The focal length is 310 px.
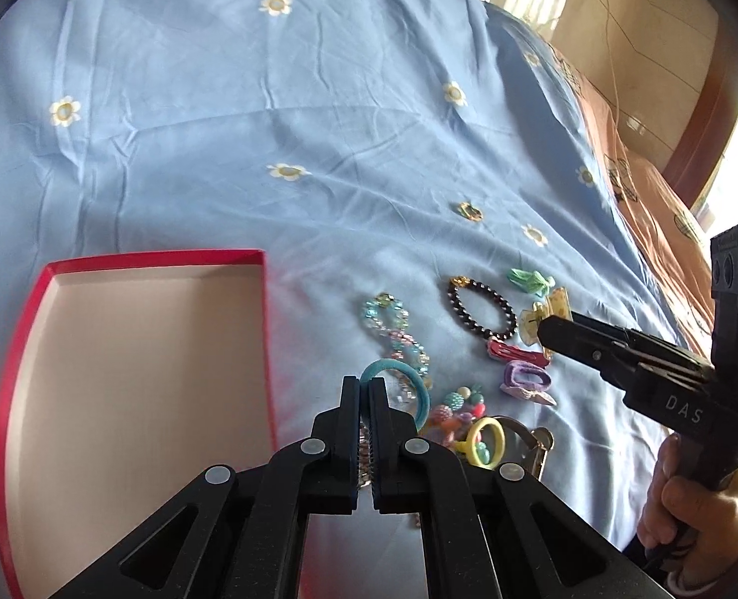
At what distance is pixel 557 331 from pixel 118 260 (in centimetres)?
30.9

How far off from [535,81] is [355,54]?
0.41 meters

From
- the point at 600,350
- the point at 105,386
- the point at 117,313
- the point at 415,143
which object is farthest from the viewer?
the point at 415,143

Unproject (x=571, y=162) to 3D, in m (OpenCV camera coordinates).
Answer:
(0.413, -0.280, 0.482)

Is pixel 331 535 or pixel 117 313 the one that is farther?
pixel 117 313

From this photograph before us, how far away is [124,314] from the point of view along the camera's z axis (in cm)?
18.2

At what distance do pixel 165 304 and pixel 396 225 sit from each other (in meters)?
0.22

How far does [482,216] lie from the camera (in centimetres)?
36.5

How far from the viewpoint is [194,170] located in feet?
0.95

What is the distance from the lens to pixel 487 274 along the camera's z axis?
287 mm

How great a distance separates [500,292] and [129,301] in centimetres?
32.8

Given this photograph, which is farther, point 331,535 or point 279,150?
point 279,150

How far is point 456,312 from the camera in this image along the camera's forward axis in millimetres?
257

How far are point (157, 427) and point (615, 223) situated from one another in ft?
2.47

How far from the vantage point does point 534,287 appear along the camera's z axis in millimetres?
272

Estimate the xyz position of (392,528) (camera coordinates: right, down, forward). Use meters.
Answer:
(0.015, 0.130, 0.140)

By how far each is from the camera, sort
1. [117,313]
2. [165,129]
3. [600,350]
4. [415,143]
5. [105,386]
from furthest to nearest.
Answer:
[415,143] > [165,129] > [117,313] > [105,386] > [600,350]

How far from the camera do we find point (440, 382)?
21.4cm

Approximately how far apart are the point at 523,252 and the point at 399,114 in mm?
275

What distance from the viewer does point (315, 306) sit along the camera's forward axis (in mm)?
232

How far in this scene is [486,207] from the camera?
39.2 centimetres

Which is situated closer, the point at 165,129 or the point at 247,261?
the point at 247,261

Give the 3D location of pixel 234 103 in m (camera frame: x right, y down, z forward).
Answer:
(-0.173, -0.259, 0.316)
